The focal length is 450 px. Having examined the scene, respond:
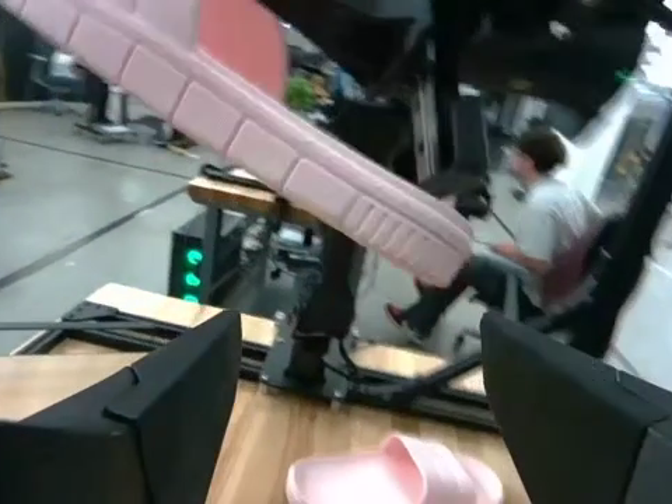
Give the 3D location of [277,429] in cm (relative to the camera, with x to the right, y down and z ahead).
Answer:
(-7.7, 23.3, 59.2)

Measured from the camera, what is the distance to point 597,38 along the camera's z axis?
0.643 feet

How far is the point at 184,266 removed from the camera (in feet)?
7.006

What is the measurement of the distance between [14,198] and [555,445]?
4.271 meters

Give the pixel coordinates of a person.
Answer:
(548, 210)

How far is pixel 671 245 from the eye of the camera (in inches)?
196.58

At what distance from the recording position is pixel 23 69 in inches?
195.12

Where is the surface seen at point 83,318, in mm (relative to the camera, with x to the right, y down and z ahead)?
(-395, 104, 695)

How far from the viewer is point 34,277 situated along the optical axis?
2486 millimetres

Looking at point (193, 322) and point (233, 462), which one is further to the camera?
point (193, 322)

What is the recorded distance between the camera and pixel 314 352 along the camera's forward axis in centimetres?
65.9

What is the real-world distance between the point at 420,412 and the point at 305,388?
0.571ft

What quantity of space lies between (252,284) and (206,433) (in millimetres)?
2444

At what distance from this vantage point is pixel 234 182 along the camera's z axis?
1.804 metres

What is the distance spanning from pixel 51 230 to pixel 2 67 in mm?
2795

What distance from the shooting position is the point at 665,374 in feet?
8.880

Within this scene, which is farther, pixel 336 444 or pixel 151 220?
pixel 151 220
